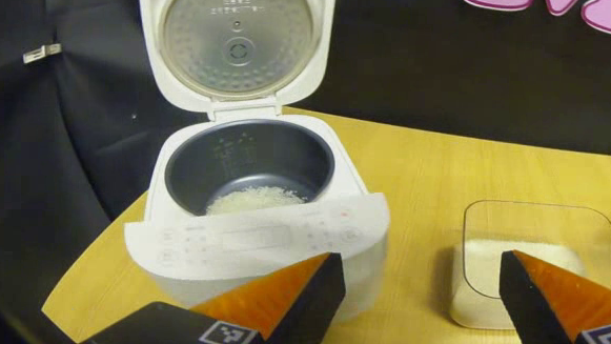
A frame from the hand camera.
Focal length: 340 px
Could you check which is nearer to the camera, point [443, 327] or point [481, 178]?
point [443, 327]

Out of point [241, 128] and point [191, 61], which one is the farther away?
point [241, 128]

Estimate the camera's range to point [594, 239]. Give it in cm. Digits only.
32.6

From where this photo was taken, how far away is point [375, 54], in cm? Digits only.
55.0

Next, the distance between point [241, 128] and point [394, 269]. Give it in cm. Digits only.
29.7

